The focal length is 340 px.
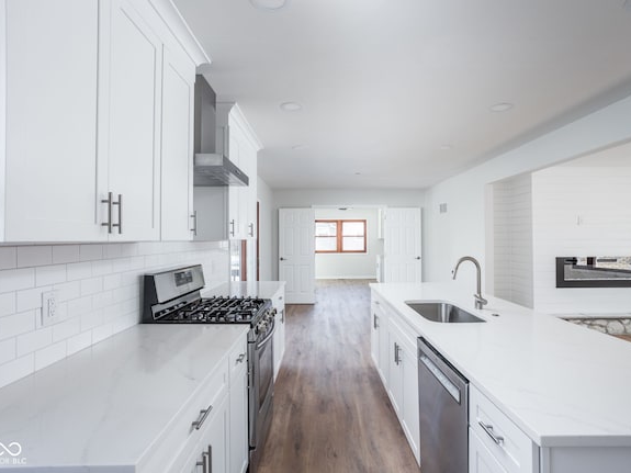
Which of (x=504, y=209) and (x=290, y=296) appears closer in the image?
(x=504, y=209)

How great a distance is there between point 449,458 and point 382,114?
2.51 metres

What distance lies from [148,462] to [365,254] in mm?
10506

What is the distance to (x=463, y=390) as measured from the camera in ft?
4.24

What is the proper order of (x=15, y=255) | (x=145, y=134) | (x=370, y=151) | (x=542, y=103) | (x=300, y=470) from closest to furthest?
(x=15, y=255)
(x=145, y=134)
(x=300, y=470)
(x=542, y=103)
(x=370, y=151)

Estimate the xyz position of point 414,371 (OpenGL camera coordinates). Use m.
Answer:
(0.60, -0.81, -2.00)

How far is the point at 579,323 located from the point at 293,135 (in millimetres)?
4850

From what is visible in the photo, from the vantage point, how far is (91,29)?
3.54 feet

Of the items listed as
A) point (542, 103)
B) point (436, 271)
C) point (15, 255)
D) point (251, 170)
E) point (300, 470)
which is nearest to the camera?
point (15, 255)

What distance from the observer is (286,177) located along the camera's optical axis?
19.6 ft

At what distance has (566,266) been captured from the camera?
15.7ft

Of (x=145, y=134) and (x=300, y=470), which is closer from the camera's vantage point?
(x=145, y=134)

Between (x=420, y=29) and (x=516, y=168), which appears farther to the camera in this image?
(x=516, y=168)

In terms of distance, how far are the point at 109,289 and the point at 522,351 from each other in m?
1.95

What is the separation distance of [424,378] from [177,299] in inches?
62.4

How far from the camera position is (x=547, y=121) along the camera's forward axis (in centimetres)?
301

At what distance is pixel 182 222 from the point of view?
1795 millimetres

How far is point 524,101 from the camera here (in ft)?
8.48

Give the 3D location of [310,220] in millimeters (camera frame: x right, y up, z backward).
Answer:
(-106, 352, -7172)

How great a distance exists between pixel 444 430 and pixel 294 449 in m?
1.16

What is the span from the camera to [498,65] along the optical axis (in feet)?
6.68

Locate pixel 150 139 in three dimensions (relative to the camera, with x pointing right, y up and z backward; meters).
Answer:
(-0.70, 0.41, -1.46)

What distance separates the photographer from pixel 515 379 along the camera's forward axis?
1.18 meters
